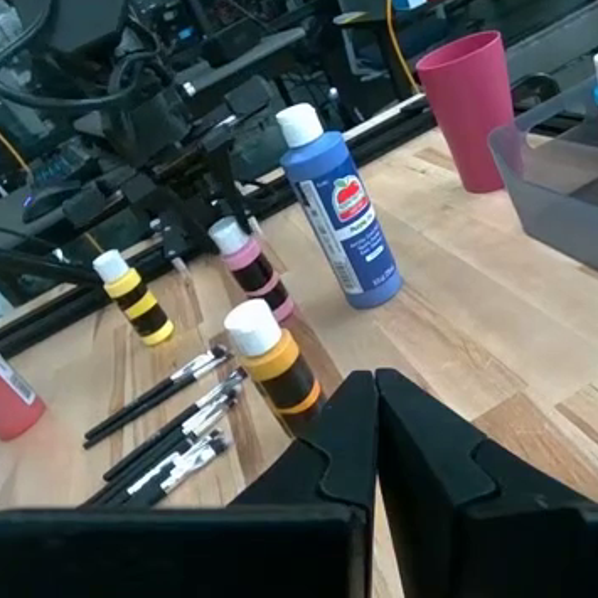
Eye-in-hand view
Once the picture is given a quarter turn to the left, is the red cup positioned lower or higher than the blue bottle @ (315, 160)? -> Higher
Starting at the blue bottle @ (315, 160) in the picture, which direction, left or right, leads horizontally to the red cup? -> Right
